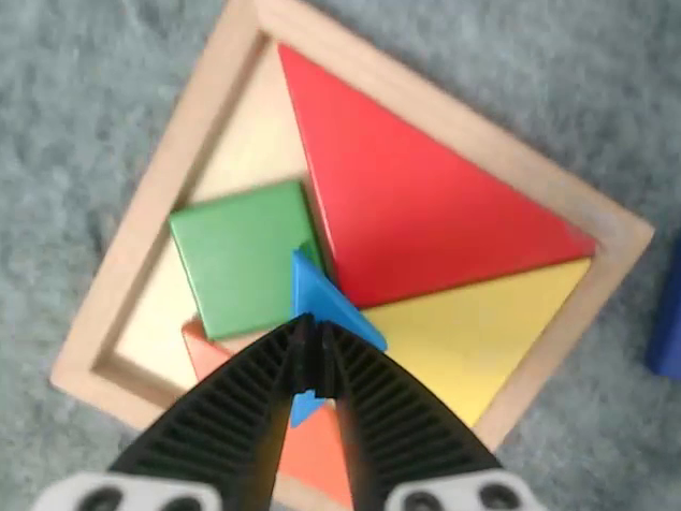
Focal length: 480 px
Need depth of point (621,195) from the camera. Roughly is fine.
0.13 metres
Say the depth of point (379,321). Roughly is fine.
0.13 metres
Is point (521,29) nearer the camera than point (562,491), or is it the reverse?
point (521,29)
